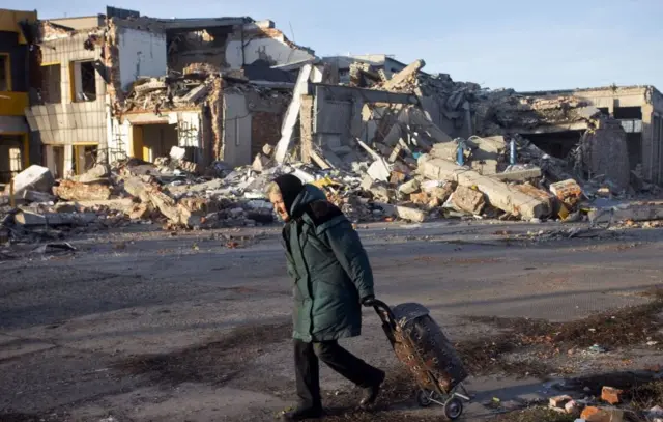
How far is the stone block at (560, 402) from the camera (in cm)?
434.0
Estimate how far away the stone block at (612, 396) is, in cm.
436.3
